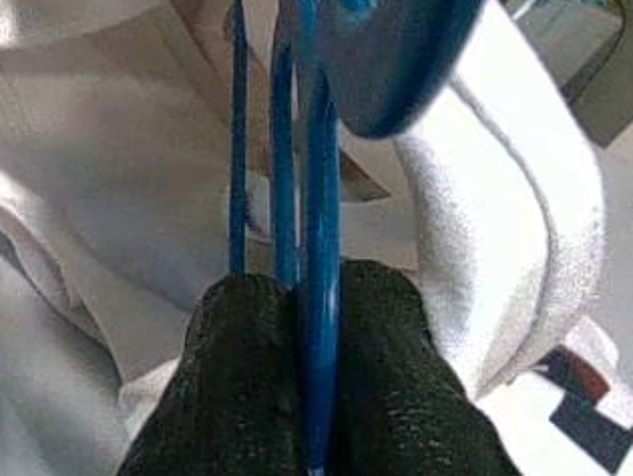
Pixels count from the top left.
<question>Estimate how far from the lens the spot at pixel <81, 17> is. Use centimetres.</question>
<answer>around 15.9 cm</answer>
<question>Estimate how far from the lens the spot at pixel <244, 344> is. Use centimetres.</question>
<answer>around 7.5 cm</answer>
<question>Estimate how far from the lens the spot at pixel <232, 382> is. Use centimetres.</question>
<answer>around 6.9 cm</answer>
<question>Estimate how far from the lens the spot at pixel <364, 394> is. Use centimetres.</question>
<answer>around 7.2 cm</answer>
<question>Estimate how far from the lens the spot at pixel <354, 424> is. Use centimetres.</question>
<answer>around 7.0 cm</answer>
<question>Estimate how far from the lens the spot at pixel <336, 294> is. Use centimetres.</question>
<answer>around 8.2 cm</answer>
